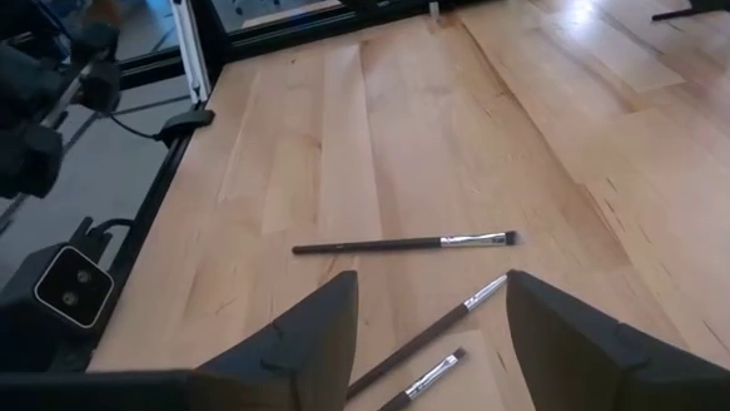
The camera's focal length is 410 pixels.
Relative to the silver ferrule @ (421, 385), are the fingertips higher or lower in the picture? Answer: The fingertips are higher in the picture.
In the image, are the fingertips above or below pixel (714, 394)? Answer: The fingertips appear above pixel (714, 394) in the image.
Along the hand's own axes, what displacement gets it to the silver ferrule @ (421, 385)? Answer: In the end effector's own frame, reaching the silver ferrule @ (421, 385) takes a move of 0.1 centimeters to the right, 9.3 centimeters down and 6.5 centimeters forward.
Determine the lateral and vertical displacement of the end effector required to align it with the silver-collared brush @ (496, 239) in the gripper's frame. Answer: Move 5.2 centimeters to the right and 4.7 centimeters down.
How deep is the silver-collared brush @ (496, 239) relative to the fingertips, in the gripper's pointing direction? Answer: Approx. 14.1 centimeters.
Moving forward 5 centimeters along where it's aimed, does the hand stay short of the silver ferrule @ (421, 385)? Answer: Yes.
